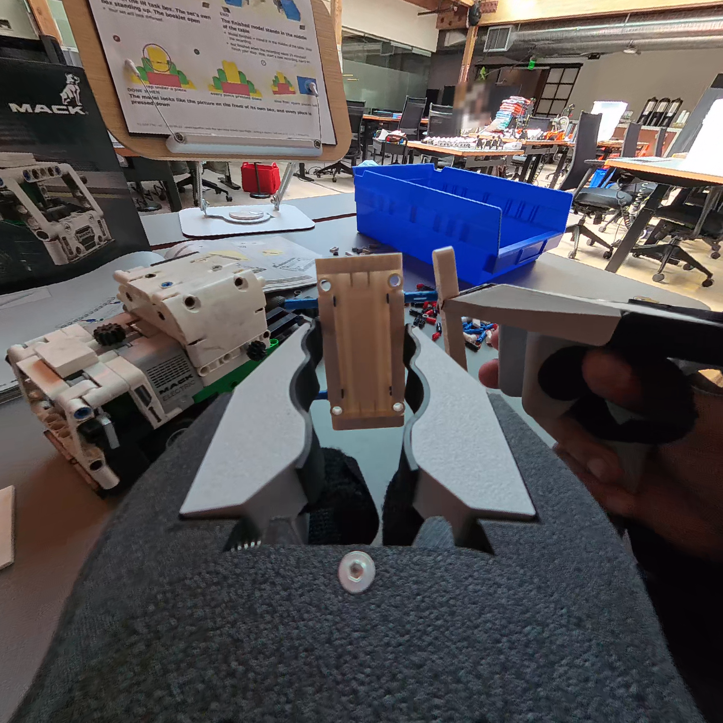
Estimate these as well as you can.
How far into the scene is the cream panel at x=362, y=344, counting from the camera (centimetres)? Roughly 14.4 centimetres.
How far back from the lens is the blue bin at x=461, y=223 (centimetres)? Roughly 39.6 centimetres.
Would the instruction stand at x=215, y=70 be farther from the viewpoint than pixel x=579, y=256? Nope.
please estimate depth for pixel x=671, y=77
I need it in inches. Roughly 193.0 inches.
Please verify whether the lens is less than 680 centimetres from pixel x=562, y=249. Yep.
